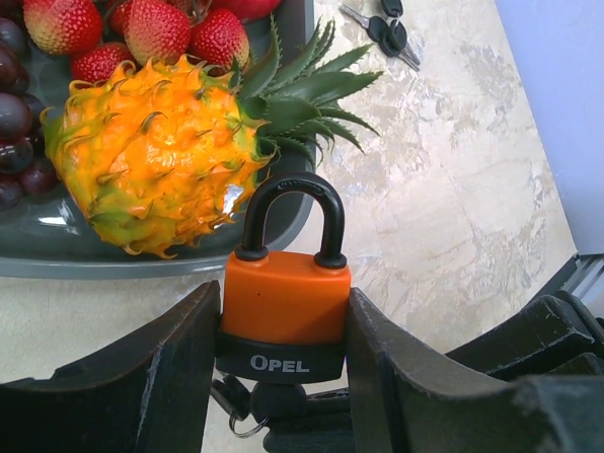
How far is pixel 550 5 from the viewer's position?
544mm

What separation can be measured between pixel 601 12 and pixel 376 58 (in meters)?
0.34

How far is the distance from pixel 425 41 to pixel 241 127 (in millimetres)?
344

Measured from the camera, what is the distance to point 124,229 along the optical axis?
0.19 metres

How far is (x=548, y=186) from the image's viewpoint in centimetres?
56.7

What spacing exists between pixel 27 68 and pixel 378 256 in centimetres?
30.3

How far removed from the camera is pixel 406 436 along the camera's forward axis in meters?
0.06

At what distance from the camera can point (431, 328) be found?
402mm

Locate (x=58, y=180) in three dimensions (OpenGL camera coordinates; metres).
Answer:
(-0.139, 0.026, -0.223)

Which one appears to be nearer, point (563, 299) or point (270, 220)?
point (563, 299)

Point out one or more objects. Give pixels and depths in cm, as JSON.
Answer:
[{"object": "yellow dragon fruit", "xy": [155, 160], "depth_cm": 17.8}, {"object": "orange padlock", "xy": [282, 297], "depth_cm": 12.7}, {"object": "grey tray", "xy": [125, 261], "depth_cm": 20.2}]

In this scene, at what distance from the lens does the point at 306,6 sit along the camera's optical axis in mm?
285

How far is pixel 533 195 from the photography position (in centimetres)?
54.1

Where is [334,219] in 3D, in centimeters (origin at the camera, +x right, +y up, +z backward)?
(1.0, 0.2, -12.6)

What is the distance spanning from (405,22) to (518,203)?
0.891 ft

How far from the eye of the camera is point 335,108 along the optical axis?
0.822 ft

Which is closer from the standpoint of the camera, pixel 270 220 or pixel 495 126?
pixel 270 220

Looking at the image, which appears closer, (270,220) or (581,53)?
(270,220)
